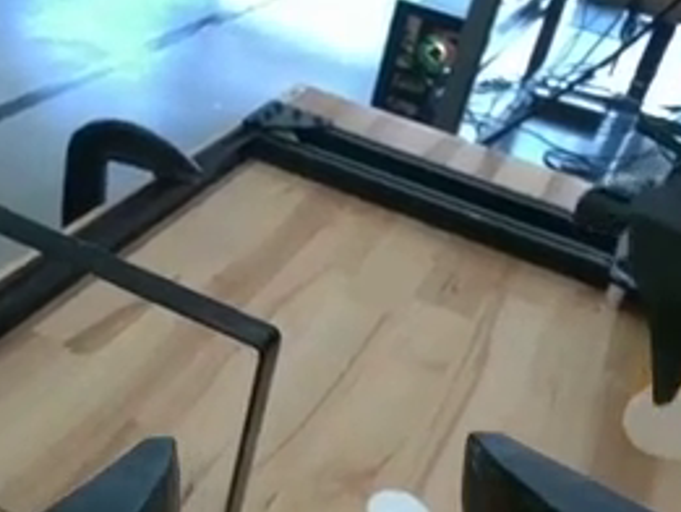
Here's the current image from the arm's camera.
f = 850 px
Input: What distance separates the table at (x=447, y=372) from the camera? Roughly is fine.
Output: The estimated depth of the table at (x=447, y=372) from the camera is 0.5 metres.
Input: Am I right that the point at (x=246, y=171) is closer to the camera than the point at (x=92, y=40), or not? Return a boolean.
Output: True
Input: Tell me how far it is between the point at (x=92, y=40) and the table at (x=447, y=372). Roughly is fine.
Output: Measured point to point, the point at (x=92, y=40) and the table at (x=447, y=372) are 2.9 metres apart.
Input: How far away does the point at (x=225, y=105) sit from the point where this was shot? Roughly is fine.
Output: Along the camera's viewing axis, the point at (x=225, y=105) is 2.9 metres out.
